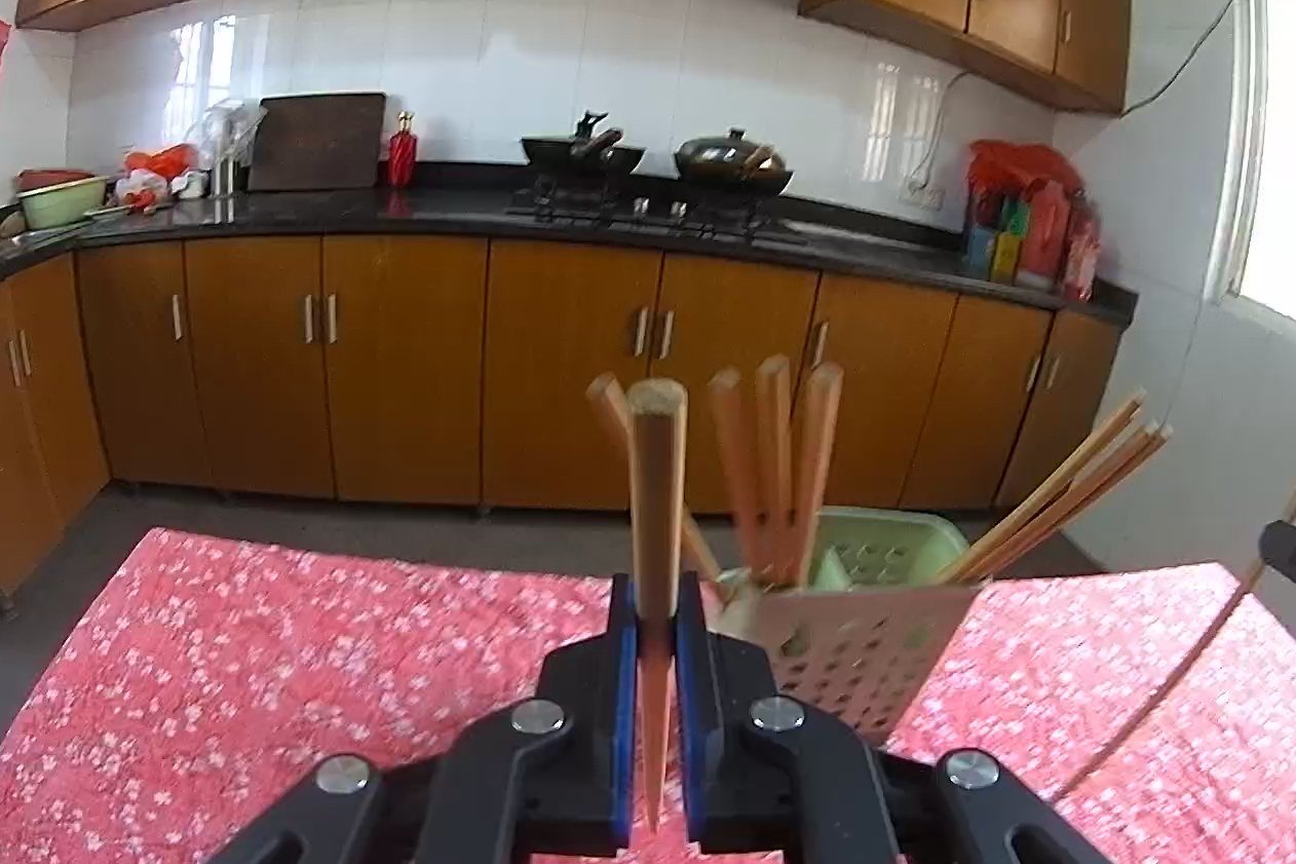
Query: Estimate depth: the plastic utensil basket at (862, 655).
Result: Approximately 284 mm.
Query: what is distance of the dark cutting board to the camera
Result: 1451 mm from the camera.
